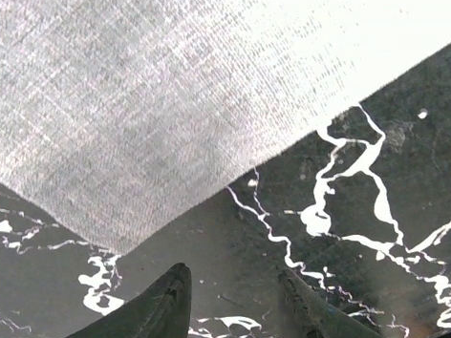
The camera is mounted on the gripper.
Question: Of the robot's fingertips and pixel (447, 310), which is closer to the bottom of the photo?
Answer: Pixel (447, 310).

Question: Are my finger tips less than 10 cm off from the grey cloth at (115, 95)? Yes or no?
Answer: Yes.

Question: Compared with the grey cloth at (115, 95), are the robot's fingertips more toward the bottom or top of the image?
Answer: Bottom.

